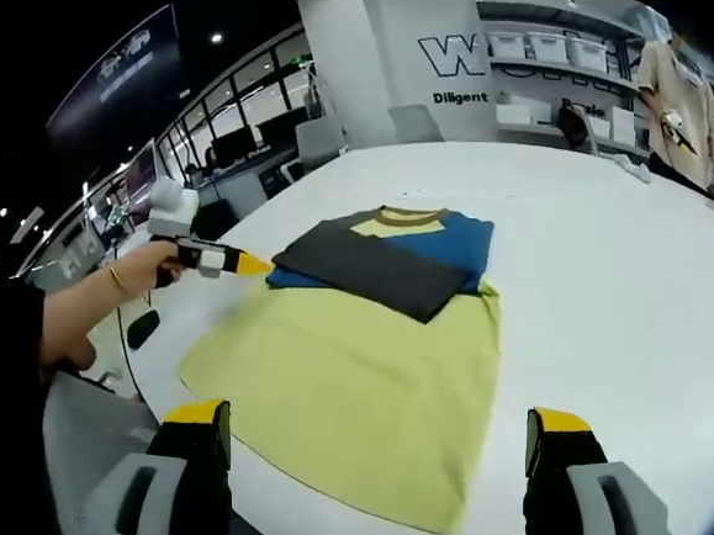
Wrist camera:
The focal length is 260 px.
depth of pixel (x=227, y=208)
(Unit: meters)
2.32 meters
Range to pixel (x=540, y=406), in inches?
6 inches
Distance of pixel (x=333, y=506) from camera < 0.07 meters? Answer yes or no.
no
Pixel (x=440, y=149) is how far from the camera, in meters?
0.84 meters
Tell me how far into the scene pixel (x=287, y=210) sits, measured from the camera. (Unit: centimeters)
67 centimeters
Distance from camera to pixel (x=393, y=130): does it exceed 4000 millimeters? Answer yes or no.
no
